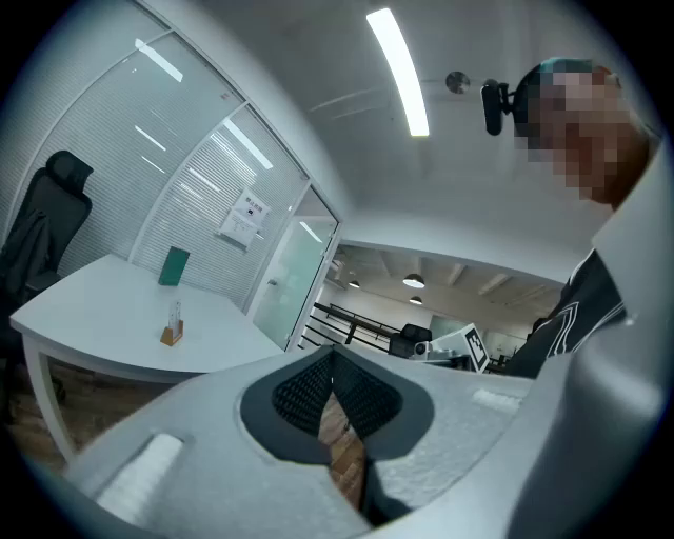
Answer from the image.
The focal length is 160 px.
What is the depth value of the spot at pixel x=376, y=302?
649.8 cm
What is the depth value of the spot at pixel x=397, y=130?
181.4 cm
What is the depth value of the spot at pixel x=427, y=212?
220.6 cm
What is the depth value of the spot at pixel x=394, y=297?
621.5 cm
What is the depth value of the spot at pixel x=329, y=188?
223.1 cm
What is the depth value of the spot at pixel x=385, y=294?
634.8 cm
